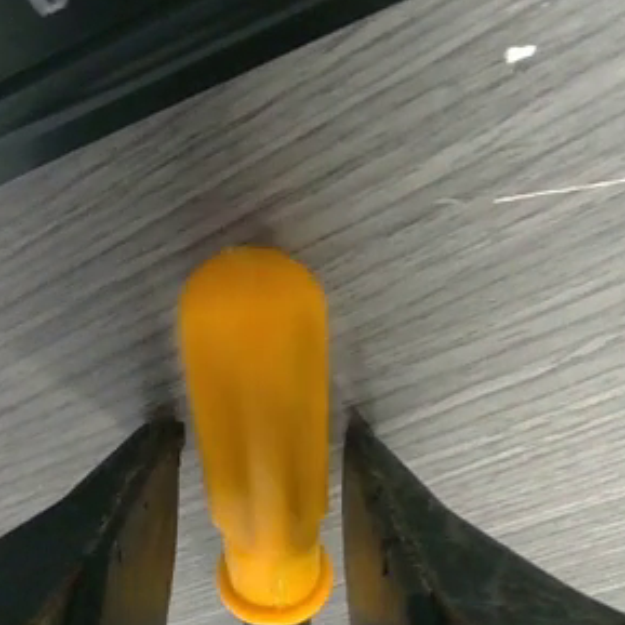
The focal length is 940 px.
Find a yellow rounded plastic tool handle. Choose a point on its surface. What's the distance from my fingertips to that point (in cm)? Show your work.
Where the fingertips would meet: at (256, 447), depth ~ 14.9 cm
Yellow rounded plastic tool handle: at (249, 308), depth ~ 11.4 cm
Ahead = object depth - fingertip depth = 11.4 - 14.9 = -3.5 cm
Right of the fingertips ~ 0.0 cm
Down from the fingertips ~ -2.1 cm
Straight-line distance = sqrt(ahead**2 + right**2 + down**2) = sqrt((-3.5)**2 + 0.0**2 + (-2.1)**2) = 4.1 cm
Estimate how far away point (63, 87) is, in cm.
7.9
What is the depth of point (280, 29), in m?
0.07
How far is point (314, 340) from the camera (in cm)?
12.0
